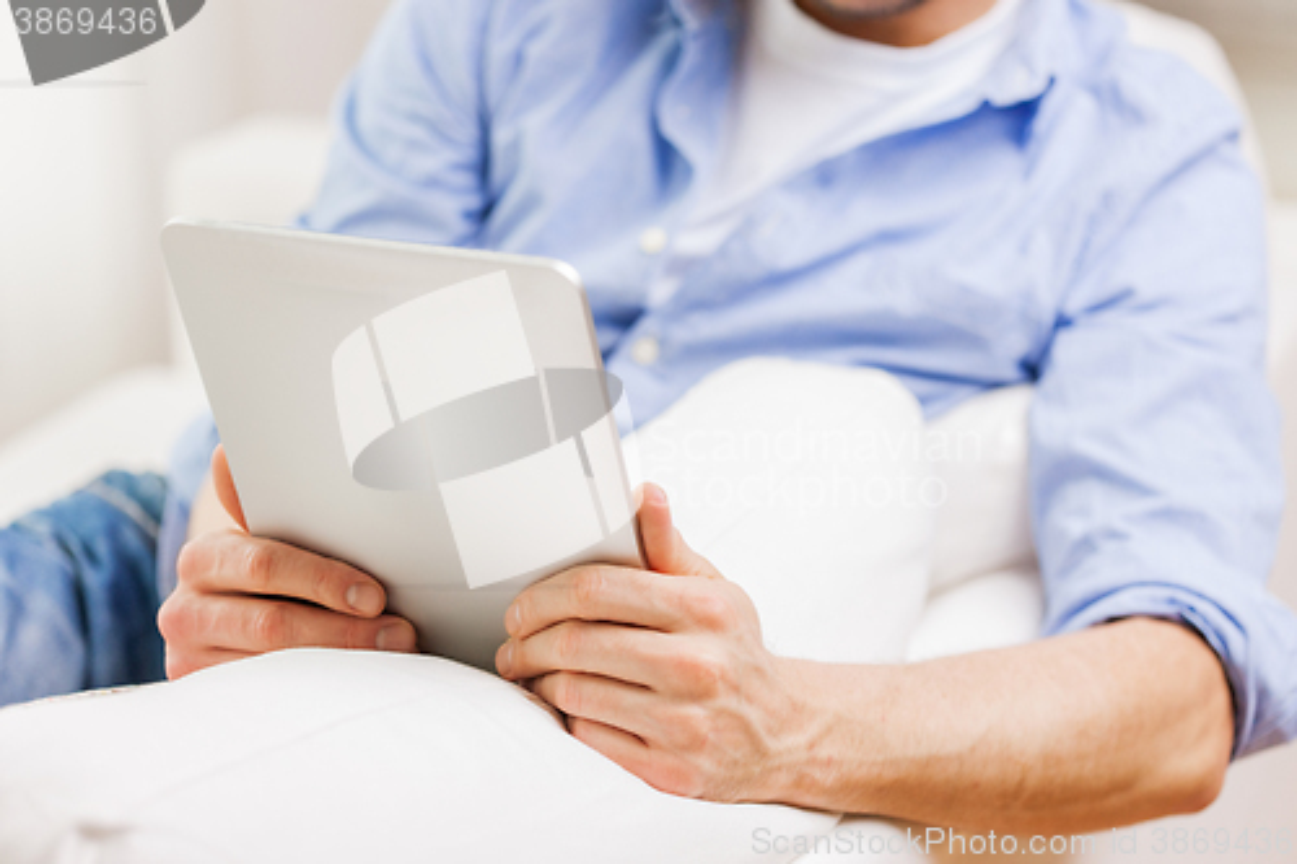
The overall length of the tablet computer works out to 25.0 centimetres.
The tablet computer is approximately 15.7 centimetres in width.
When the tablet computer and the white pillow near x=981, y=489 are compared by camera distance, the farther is the white pillow.
